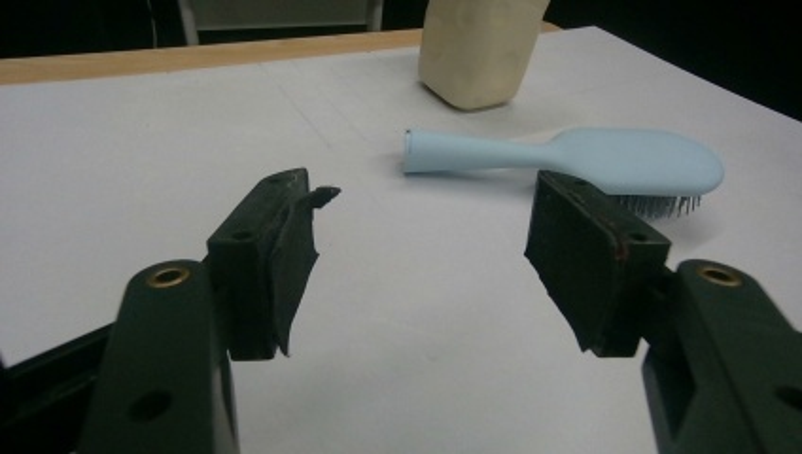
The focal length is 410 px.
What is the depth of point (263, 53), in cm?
45.3
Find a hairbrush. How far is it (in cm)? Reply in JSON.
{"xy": [568, 161], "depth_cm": 27.5}
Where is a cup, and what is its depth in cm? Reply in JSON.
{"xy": [479, 48], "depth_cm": 32.9}
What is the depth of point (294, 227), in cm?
9.3
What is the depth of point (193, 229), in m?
0.231
